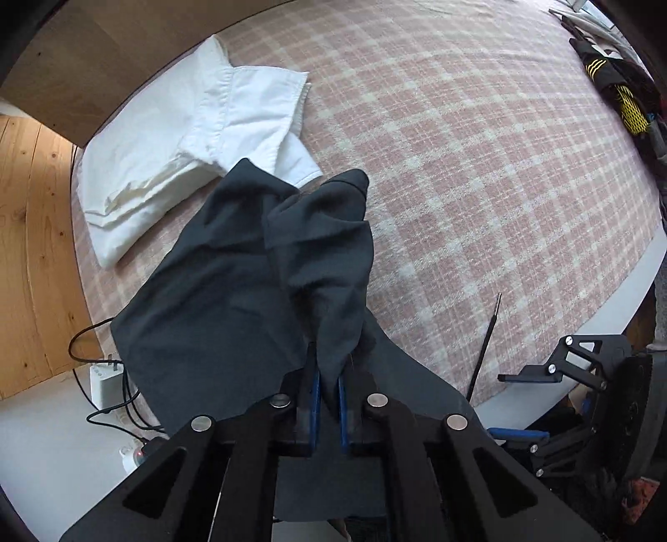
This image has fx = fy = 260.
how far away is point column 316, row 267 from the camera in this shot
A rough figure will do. Approx. 12 centimetres.
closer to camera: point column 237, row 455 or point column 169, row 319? Point column 237, row 455.
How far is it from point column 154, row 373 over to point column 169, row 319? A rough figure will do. Approx. 5 centimetres.
